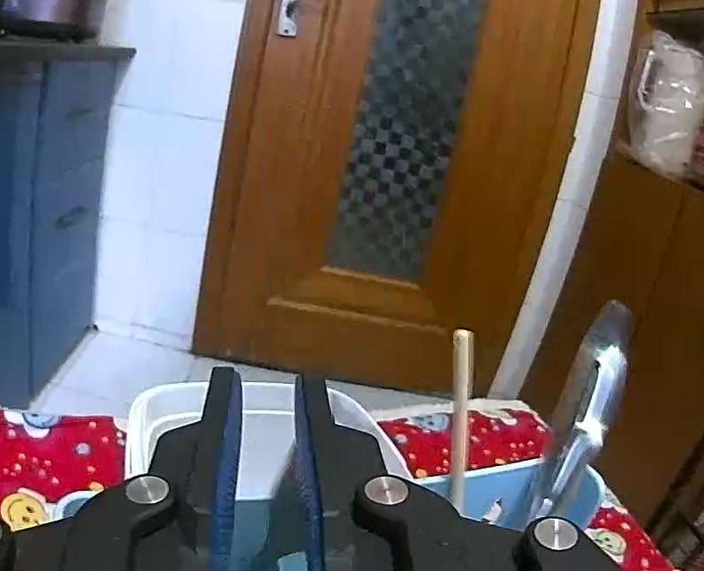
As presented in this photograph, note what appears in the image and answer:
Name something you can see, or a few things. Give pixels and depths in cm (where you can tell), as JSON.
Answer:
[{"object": "wooden door", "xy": [424, 62], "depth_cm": 123.1}, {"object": "metal utensil", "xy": [592, 406]}, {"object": "light-blue utensil box", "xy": [505, 499], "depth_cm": 20.0}, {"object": "wooden chopstick", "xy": [460, 414], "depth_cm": 17.2}]

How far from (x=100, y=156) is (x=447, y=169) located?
34.11 inches

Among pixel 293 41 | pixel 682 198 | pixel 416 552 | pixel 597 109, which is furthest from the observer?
pixel 597 109

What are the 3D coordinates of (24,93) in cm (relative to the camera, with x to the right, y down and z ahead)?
(-54.0, -31.7, 74.9)

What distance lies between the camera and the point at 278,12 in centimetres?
114.5

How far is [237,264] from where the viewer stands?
137.8cm

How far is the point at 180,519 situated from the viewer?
0.074 metres

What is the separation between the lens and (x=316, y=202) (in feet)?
4.378

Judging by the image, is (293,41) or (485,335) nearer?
(293,41)

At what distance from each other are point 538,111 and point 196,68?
0.864 metres

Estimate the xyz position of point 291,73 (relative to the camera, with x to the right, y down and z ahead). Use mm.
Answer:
(-135, -496, 1206)

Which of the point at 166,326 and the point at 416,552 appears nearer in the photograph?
the point at 416,552

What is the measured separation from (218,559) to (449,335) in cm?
146.3

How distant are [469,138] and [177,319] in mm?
918

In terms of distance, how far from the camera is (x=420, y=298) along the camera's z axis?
1.458m

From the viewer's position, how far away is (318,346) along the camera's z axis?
1.483 m

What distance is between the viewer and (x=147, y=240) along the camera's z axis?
136.5cm

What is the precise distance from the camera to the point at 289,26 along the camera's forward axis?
1160 mm
